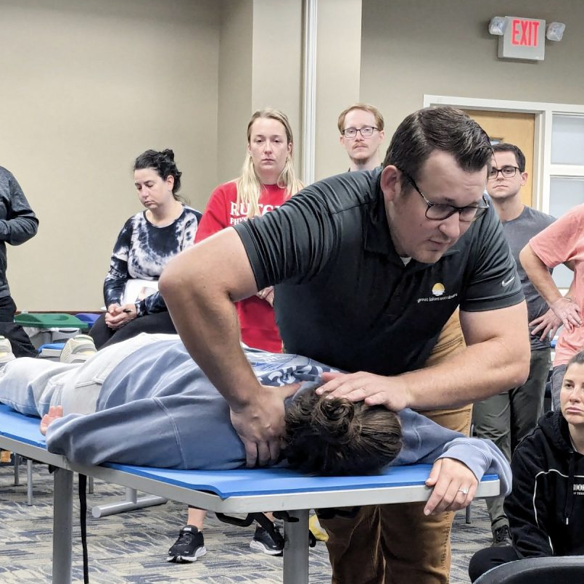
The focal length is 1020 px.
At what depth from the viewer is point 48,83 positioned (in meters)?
5.92

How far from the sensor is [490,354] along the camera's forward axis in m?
1.71

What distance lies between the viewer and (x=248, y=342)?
3158mm

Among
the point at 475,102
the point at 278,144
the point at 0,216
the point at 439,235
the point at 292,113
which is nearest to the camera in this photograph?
the point at 439,235

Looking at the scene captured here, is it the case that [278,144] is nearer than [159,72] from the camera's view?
Yes

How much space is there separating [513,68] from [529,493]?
202 inches

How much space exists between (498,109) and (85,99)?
2.80m

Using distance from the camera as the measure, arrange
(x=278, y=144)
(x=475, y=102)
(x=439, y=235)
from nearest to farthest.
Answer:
(x=439, y=235)
(x=278, y=144)
(x=475, y=102)

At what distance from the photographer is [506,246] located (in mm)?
1824

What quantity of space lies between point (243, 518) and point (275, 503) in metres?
0.18

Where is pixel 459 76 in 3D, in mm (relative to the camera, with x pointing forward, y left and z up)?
(6931, -1132, 1455)

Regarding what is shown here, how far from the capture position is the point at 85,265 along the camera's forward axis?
6060 mm

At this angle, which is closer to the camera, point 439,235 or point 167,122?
point 439,235

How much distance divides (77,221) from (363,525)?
4.30 metres

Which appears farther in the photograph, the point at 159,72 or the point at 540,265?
the point at 159,72

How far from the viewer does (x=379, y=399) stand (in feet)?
5.09

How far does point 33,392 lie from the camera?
2.08 m

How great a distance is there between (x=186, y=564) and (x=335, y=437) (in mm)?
1953

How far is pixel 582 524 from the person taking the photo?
7.85 feet

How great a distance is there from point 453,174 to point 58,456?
0.76m

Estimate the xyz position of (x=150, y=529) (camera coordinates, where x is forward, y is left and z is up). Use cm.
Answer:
(376, 52, -87)

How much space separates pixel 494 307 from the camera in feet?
5.83

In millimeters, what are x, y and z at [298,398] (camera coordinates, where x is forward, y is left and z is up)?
(1565, -10, -163)
